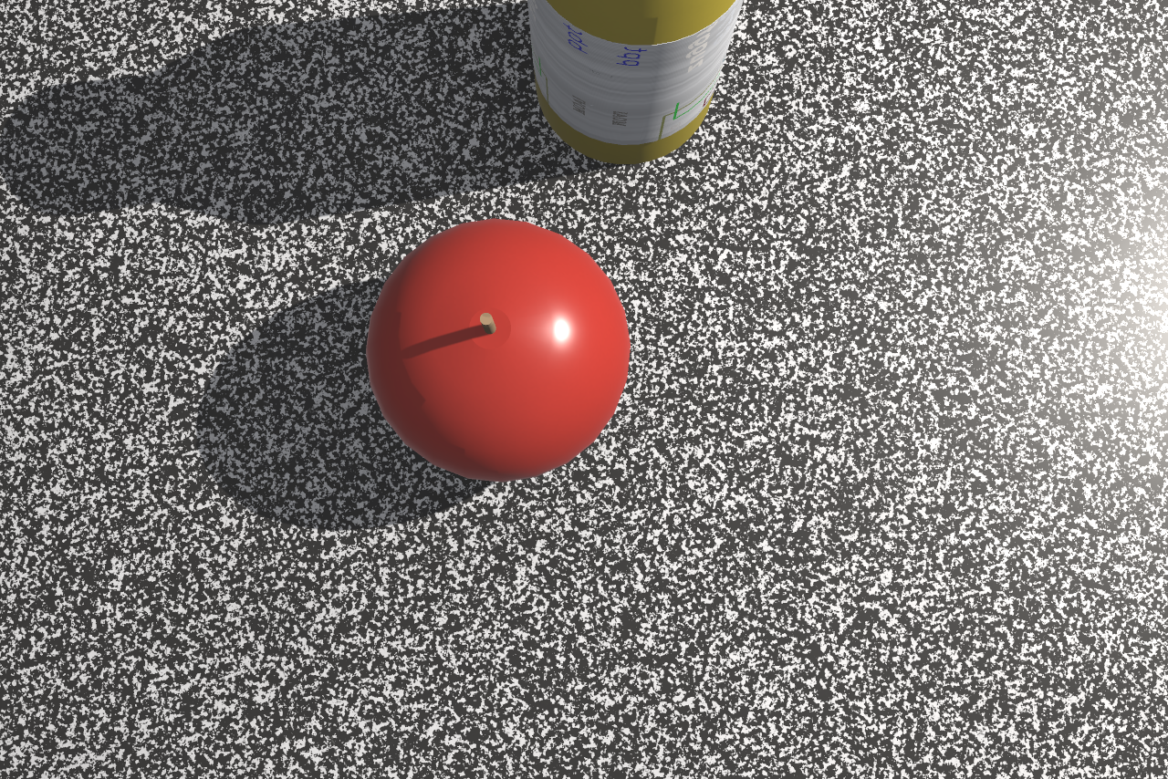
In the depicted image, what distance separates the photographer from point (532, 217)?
0.288 meters

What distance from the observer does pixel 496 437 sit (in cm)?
23.2

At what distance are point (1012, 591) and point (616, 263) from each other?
13.3cm

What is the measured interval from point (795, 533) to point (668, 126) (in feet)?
0.355

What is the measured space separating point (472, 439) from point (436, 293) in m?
0.032

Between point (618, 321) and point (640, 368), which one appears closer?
point (618, 321)

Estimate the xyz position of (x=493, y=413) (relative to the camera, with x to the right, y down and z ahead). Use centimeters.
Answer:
(-1.9, 0.5, 22.9)

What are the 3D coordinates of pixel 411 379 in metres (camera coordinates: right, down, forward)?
(-0.037, -0.002, 0.231)

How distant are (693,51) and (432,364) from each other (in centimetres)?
8.6

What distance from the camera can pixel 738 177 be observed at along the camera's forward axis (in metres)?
0.290

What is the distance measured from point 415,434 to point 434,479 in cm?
4.3

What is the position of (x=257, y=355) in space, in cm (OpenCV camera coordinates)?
(-8.5, -0.9, 28.3)

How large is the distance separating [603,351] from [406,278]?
0.046 meters

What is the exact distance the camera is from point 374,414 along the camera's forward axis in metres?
0.281

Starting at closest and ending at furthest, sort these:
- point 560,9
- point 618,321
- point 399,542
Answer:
point 560,9 < point 618,321 < point 399,542

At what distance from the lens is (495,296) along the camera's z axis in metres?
0.228

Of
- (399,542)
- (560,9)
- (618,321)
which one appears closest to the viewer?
(560,9)

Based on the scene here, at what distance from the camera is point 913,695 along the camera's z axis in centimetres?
27.3

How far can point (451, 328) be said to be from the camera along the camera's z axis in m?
0.227

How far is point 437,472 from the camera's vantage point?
0.916 ft

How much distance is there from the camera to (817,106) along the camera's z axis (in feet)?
0.962

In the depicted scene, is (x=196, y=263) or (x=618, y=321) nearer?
(x=618, y=321)
